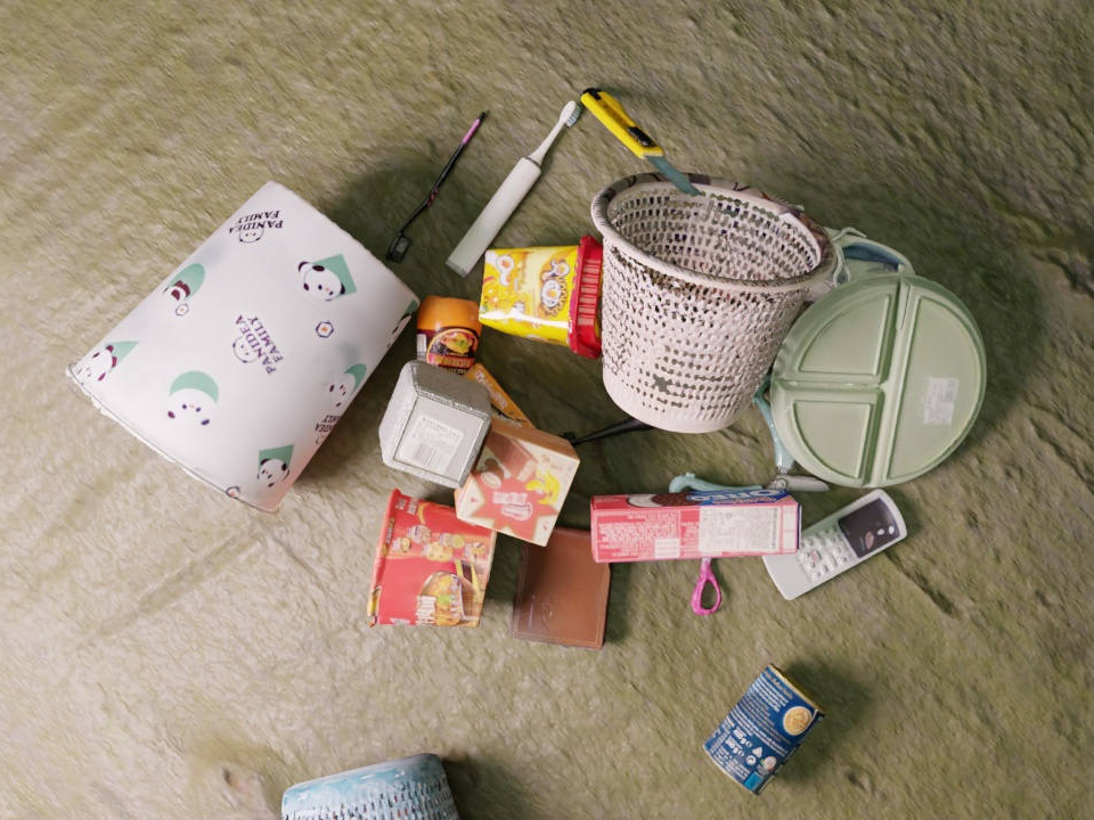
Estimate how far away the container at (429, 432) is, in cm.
98.0
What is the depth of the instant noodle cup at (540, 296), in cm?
106.4
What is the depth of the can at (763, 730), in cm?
105.4
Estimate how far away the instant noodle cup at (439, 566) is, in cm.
103.8
